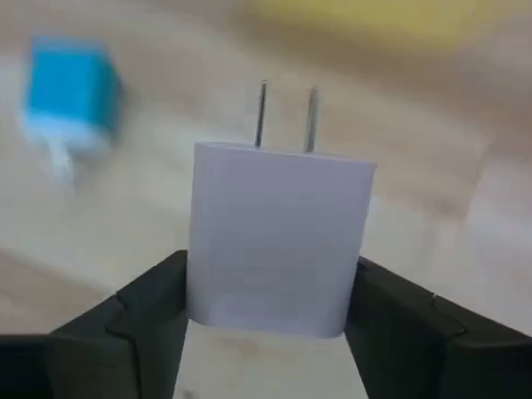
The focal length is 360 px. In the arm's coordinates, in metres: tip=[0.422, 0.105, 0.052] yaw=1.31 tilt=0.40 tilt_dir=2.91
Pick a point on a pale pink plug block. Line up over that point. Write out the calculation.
Pale pink plug block: pixel (277, 226)
Spot straight below the gripper: (262, 262)
Error right in the image ≈ 0.001 m
Error up in the image ≈ 0.013 m
Image right, in the arm's axes = (cos(yaw), sin(yaw)) = (cos(1.31), sin(1.31)) = (0.258, 0.966)
Image up, in the arm's axes = (-sin(yaw), cos(yaw)) = (-0.966, 0.258)
Move = error right × image right + error up × image up = 0.001 × (0.258, 0.966) + 0.013 × (-0.966, 0.258) = (-0.012, 0.004) m
Target = tip + move = (0.422, 0.105) + (-0.012, 0.004) = (0.410, 0.109) m
Length of the move = √((-0.012)² + 0.004²) = 0.013 m
Lined up already (within 0.02 m)? 0.013 < 0.02, so yes
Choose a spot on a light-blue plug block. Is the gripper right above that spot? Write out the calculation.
Light-blue plug block: pixel (71, 94)
Spot straight below the gripper: (262, 262)
Error right in the image ≈ -0.075 m
Error up in the image ≈ 0.065 m
Image right, in the arm's axes = (cos(yaw), sin(yaw)) = (cos(1.31), sin(1.31)) = (0.258, 0.966)
Image up, in the arm's axes = (-sin(yaw), cos(yaw)) = (-0.966, 0.258)
Move = error right × image right + error up × image up = -0.075 × (0.258, 0.966) + 0.065 × (-0.966, 0.258) = (-0.082, -0.056) m
Target = tip + move = (0.422, 0.105) + (-0.082, -0.056) = (0.340, 0.049) m
Length of the move = √((-0.082)² + (-0.056)²) = 0.099 m
Lined up (within 0.02 m)? 0.099 ≥ 0.02, so no
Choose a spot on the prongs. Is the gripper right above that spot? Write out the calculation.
Prongs: pixel (311, 120)
Spot straight below the gripper: (262, 262)
Error right in the image ≈ 0.031 m
Error up in the image ≈ 0.062 m
Image right, in the arm's axes = (cos(yaw), sin(yaw)) = (cos(1.31), sin(1.31)) = (0.258, 0.966)
Image up, in the arm's axes = (-sin(yaw), cos(yaw)) = (-0.966, 0.258)
Move = error right × image right + error up × image up = 0.031 × (0.258, 0.966) + 0.062 × (-0.966, 0.258) = (-0.052, 0.046) m
Target = tip + move = (0.422, 0.105) + (-0.052, 0.046) = (0.370, 0.151) m
Length of the move = √((-0.052)² + 0.046²) = 0.069 m
Lined up (within 0.02 m)? 0.069 ≥ 0.02, so no
